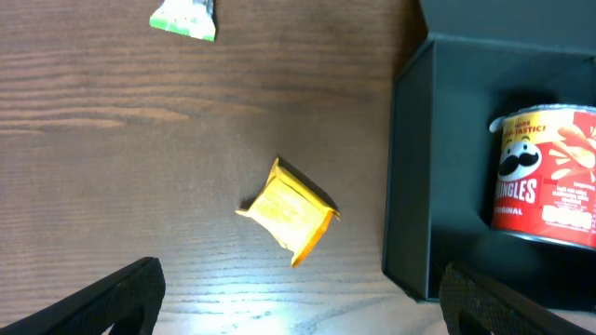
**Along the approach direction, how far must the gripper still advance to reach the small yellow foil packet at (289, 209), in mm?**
139 millimeters along the approach axis.

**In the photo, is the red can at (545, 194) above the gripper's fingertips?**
Yes.

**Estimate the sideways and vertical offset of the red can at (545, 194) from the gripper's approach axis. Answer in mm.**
Aligning the claw with the red can at (545, 194) in the gripper frame takes 183 millimeters to the right and 44 millimeters down.

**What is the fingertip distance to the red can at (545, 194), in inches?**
8.8 inches, roughly.

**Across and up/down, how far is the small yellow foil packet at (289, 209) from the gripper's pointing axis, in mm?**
The gripper should go 9 millimeters to the left and 69 millimeters down.

